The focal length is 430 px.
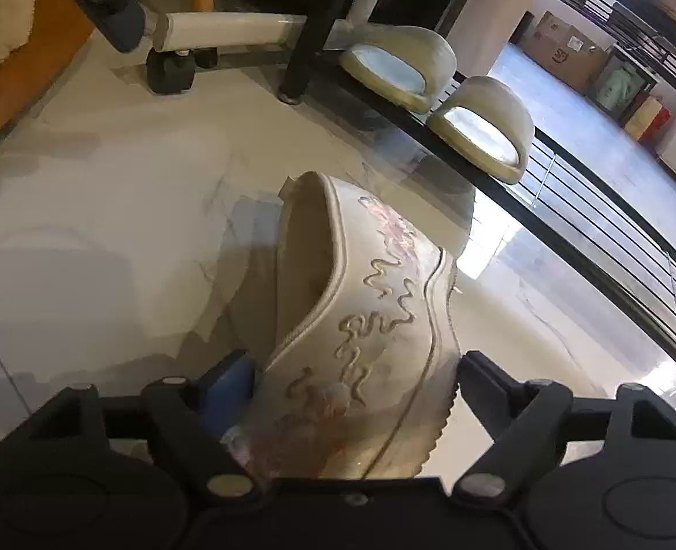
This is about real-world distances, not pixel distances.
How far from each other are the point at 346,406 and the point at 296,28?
39.2cm

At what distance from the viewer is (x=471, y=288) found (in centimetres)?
31.8

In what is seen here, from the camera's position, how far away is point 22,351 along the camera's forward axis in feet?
0.50

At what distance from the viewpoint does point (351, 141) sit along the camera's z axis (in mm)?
402

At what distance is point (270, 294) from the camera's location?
23.7 centimetres

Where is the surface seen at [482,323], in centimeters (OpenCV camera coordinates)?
(10.2, 3.5, 29.6)

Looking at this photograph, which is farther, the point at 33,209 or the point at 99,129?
the point at 99,129

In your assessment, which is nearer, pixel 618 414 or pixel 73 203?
pixel 618 414

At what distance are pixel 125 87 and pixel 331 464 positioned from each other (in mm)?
351

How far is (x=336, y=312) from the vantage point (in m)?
0.13

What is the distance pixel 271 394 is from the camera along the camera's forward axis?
0.12m

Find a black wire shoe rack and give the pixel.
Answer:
[616, 239]

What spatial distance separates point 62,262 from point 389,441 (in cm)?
18.1

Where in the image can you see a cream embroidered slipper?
(373, 296)

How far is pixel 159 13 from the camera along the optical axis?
472 millimetres

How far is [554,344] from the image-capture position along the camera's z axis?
0.32 metres

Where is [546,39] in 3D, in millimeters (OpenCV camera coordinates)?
(1329, -1516, 2249)

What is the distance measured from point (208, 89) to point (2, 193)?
0.748 feet

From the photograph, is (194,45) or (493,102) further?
(493,102)
